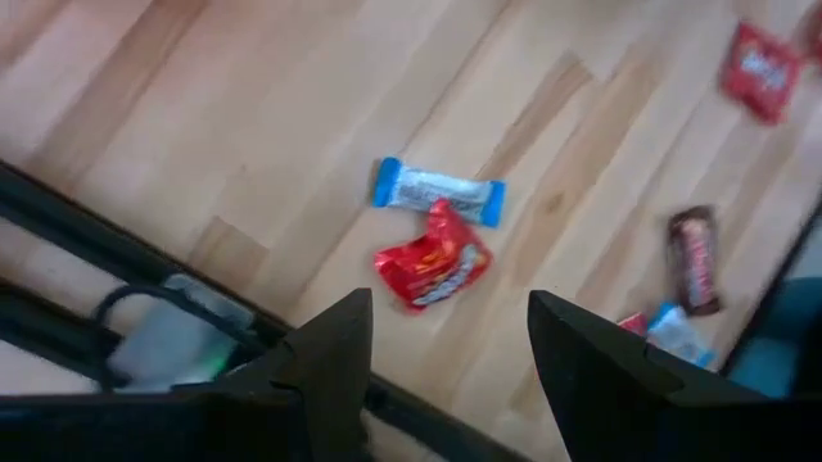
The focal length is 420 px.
Q1. Of the dark brown candy at <691, 225> and the red wrapper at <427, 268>, which would the gripper's fingertips have to travel farther to reach?
A1. the dark brown candy

Q2. To get to the red wrapper, must the red candy at <760, 78> move right or left in the picture?
A2. left

Q3. For the gripper to reach the red candy at <760, 78>, is the correct image-space direction down or up?
A3. up

